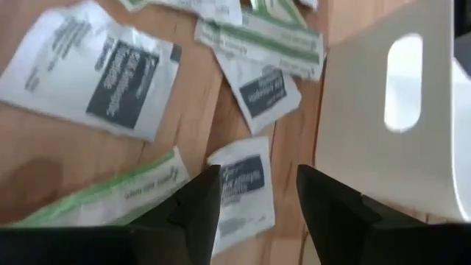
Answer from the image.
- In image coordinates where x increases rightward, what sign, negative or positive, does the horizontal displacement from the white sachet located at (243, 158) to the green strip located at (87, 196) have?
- negative
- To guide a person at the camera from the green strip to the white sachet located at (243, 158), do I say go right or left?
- right
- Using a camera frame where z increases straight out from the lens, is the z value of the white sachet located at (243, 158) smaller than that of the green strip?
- no
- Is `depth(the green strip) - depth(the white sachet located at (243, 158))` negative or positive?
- negative
